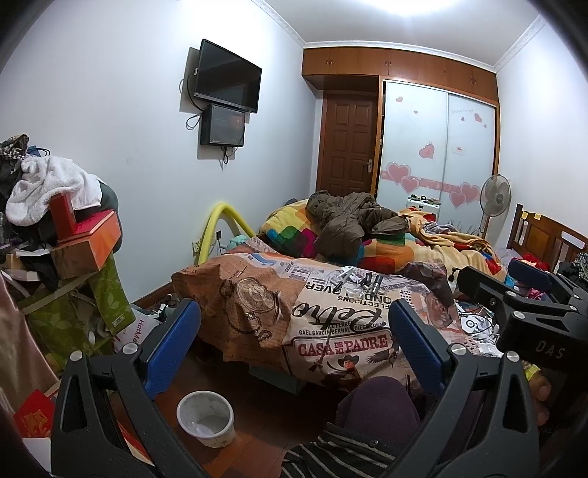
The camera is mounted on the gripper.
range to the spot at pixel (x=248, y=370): 882 mm
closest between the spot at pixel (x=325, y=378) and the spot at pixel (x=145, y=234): the spot at pixel (x=325, y=378)
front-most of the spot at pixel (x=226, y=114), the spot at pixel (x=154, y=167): the spot at pixel (x=154, y=167)
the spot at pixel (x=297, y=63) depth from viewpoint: 2183 mm
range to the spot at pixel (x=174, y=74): 944 mm
